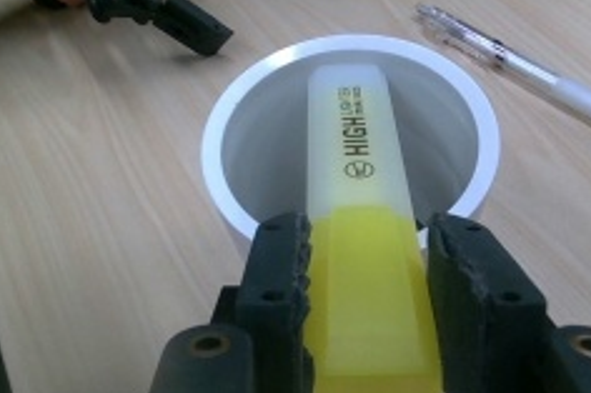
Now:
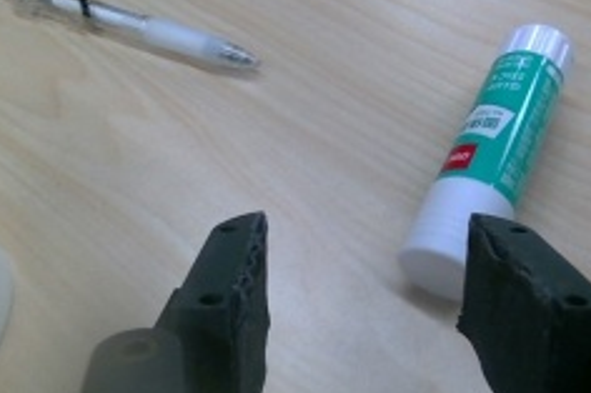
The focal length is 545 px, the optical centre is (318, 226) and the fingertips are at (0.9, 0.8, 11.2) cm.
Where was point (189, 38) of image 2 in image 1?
out of view
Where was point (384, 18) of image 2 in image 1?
out of view
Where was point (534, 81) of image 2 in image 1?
out of view
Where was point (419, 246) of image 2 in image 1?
out of view
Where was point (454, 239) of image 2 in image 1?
out of view
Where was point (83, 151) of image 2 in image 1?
[500, 176]
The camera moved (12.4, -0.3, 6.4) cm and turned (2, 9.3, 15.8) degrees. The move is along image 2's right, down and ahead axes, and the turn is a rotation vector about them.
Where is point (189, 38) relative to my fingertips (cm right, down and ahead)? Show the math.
Match in image 1: out of view, so can't triangulate
Depth by eye ≈ 21.9 cm
Right of the camera = (x - centre x) × depth / focal length = (189 - 318) × 21.9 / 545 = -5.2 cm
Down from the camera = (y - centre y) × depth / focal length = (38 - 226) × 21.9 / 545 = -7.6 cm
From the fingertips = (right, down, depth) - fingertips = (-5.2, -7.6, 21.9) - (0.9, 0.8, 11.2) = (-6.1, -8.4, 10.7) cm
Is that point where the fingertips would close? no
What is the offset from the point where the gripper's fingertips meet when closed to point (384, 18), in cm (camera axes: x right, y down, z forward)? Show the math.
Match in image 1: out of view, so can't triangulate
Depth by eye ≈ 22.8 cm
Right of the camera = (x - centre x) × depth / focal length = (384 - 318) × 22.8 / 545 = 2.8 cm
Down from the camera = (y - centre y) × depth / focal length = (18 - 226) × 22.8 / 545 = -8.7 cm
From the fingertips = (right, down, depth) - fingertips = (2.8, -8.7, 22.8) - (0.9, 0.8, 11.2) = (1.9, -9.5, 11.6) cm
Is that point where the fingertips would close? no
